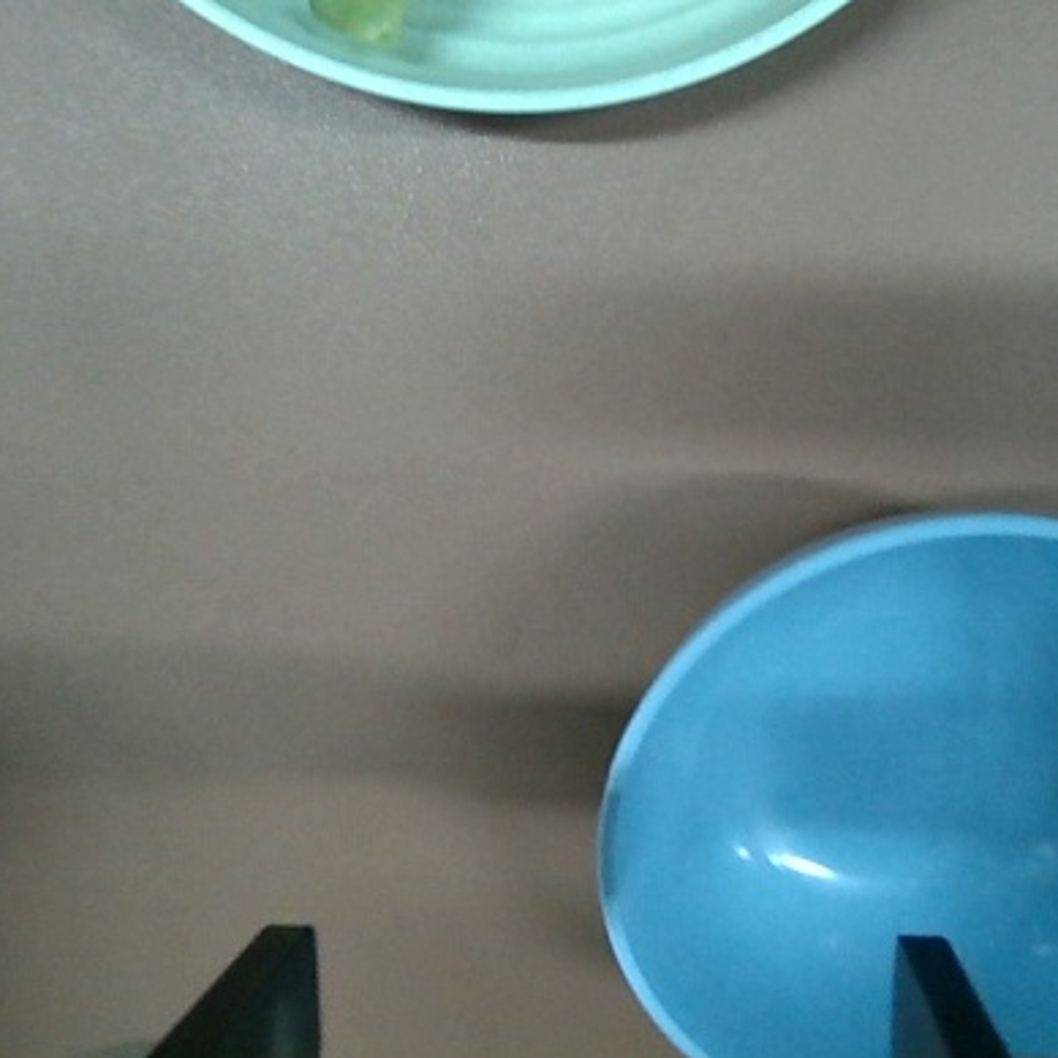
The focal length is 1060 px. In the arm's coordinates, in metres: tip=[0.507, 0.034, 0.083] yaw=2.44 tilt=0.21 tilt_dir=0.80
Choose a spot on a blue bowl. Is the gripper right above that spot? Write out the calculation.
Blue bowl: at (999, 735)
Going straight down, the gripper lands at: (621, 860)
Error right in the image ≈ 0.084 m
Error up in the image ≈ 0.006 m
Image right, in the arm's axes = (cos(yaw), sin(yaw)) = (cos(2.44), sin(2.44)) = (-0.764, 0.645)
Image up, in the arm's axes = (-sin(yaw), cos(yaw)) = (-0.645, -0.764)
Move = error right × image right + error up × image up = 0.084 × (-0.764, 0.645) + 0.006 × (-0.645, -0.764) = (-0.068, 0.050) m
Target = tip + move = (0.507, 0.034) + (-0.068, 0.050) = (0.439, 0.084) m
Distance to move = √((-0.068)² + 0.050²) = 0.084 m
Lined up (within 0.02 m)? 0.084 ≥ 0.02, so no
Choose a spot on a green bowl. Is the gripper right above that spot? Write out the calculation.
Green bowl: at (529, 23)
Going straight down, the gripper lands at: (621, 860)
Error right in the image ≈ -0.014 m
Error up in the image ≈ 0.153 m
Image right, in the arm's axes = (cos(yaw), sin(yaw)) = (cos(2.44), sin(2.44)) = (-0.764, 0.645)
Image up, in the arm's axes = (-sin(yaw), cos(yaw)) = (-0.645, -0.764)
Move = error right × image right + error up × image up = -0.014 × (-0.764, 0.645) + 0.153 × (-0.645, -0.764) = (-0.088, -0.126) m
Target = tip + move = (0.507, 0.034) + (-0.088, -0.126) = (0.419, -0.092) m
Distance to move = √((-0.088)² + (-0.126)²) = 0.154 m
Lined up (within 0.02 m)? 0.154 ≥ 0.02, so no
